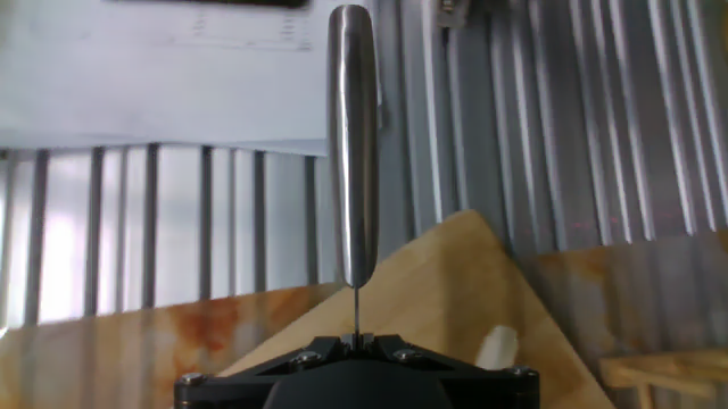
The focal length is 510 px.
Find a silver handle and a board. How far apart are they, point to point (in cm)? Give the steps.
Silver handle: pixel (353, 72), depth ≈ 15.4 cm
Board: pixel (448, 290), depth ≈ 38.3 cm
Gap across the image ≈ 12.4 cm
Depth gap = 38.3 − 15.4 = 22.9 cm
Distance = √(gap across the image² + depth gap²) = √(12.4² + 22.9²) = 26.0 cm
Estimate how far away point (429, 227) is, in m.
0.41
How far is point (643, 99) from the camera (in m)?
0.46
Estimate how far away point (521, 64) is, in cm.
45.0
